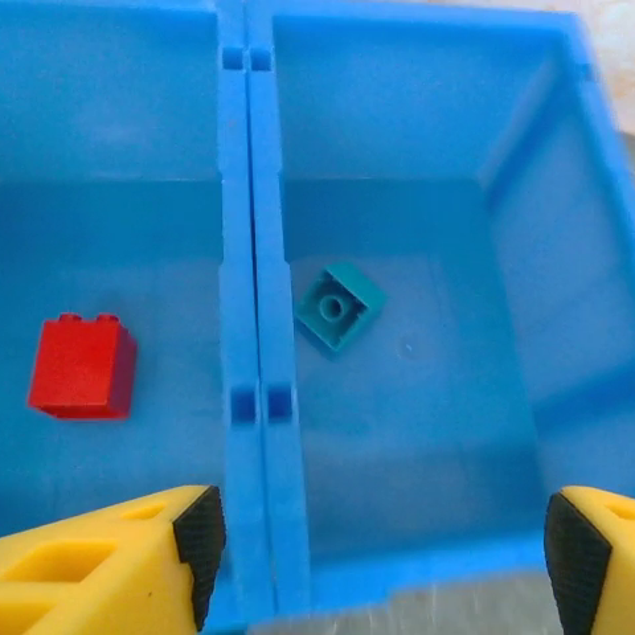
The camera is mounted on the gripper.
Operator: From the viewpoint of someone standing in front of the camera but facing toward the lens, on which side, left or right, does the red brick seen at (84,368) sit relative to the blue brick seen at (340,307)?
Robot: right
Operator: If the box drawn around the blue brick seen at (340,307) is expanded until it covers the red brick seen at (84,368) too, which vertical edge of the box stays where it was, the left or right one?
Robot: right
